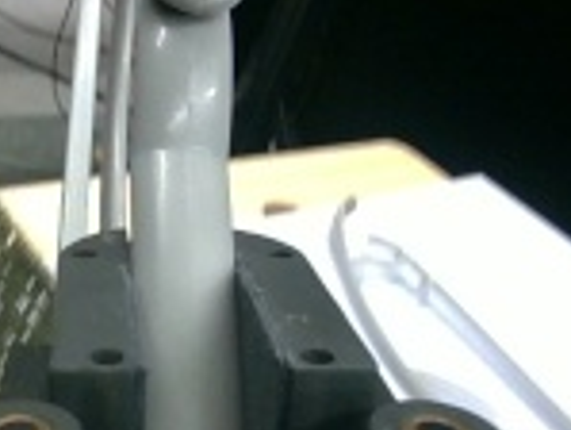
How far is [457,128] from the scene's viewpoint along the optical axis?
1448 mm

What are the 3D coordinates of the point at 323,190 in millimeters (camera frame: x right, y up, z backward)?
(29, 21, -749)

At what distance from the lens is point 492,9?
139.1cm

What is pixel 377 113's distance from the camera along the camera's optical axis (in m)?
1.552

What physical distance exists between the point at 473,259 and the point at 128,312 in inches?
25.79

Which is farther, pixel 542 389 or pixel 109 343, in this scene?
pixel 542 389

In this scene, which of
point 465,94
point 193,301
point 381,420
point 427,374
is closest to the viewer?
point 381,420

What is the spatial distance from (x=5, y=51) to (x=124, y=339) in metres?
2.135

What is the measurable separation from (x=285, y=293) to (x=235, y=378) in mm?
11

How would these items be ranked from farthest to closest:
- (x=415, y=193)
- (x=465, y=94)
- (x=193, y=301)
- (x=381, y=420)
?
(x=465, y=94)
(x=415, y=193)
(x=193, y=301)
(x=381, y=420)

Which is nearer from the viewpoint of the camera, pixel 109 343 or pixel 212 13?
pixel 109 343

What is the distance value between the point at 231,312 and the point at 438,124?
55.32 inches

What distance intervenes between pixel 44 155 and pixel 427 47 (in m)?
0.806

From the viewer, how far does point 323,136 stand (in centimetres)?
163.7

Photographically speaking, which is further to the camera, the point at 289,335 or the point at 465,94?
the point at 465,94

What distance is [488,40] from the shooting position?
4.584 ft

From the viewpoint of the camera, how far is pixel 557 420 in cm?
58.0

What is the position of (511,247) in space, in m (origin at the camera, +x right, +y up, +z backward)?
(0.186, -0.029, -0.762)

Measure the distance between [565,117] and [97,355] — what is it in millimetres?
1329

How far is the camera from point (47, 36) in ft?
7.149

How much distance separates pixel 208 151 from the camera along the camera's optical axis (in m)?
0.113

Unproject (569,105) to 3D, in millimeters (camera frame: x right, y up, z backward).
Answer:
(399, 157, -1324)

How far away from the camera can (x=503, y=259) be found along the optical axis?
74.2cm
